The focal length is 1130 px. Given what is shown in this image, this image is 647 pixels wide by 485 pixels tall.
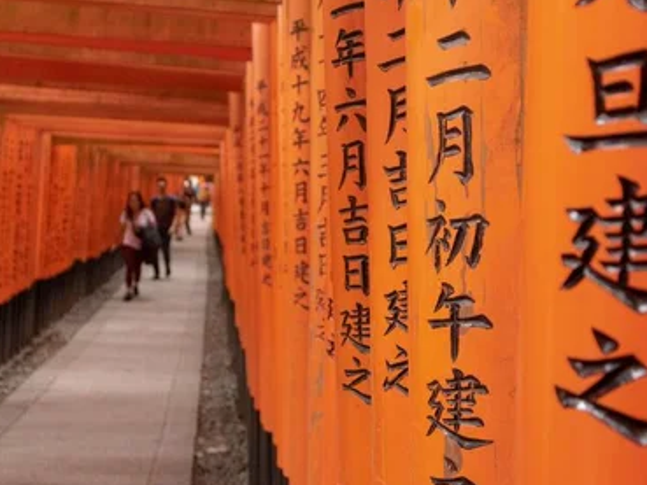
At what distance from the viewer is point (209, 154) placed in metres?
22.9

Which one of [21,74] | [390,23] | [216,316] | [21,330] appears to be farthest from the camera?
[216,316]

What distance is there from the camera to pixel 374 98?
2.28 meters

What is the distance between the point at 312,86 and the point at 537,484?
2.25 m

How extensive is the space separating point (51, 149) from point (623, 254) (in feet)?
51.4

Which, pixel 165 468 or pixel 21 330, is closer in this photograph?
pixel 165 468

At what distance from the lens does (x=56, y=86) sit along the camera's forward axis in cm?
917

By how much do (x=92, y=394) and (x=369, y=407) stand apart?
9217 millimetres

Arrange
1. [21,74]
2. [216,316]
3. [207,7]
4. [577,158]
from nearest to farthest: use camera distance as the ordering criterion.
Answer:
[577,158], [207,7], [21,74], [216,316]

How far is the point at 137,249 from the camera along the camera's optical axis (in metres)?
19.2

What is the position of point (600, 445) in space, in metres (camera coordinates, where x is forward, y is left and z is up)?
(1.16, -0.28, -0.21)

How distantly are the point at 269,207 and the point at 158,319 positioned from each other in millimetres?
12026

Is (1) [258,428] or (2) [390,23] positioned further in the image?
(1) [258,428]

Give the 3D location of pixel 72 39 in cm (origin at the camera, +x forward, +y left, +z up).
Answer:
(678, 152, 123)

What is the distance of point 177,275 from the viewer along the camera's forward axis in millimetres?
25989

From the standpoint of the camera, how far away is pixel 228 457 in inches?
359

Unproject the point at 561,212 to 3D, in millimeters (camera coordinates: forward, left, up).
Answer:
(1210, -256, 32)

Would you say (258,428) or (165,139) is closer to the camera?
(258,428)

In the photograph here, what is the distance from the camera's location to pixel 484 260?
174 cm

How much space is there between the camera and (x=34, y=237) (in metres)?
15.0

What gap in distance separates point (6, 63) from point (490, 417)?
690 centimetres

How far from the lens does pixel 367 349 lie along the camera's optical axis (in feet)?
8.62

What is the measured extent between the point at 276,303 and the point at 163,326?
11.9 m
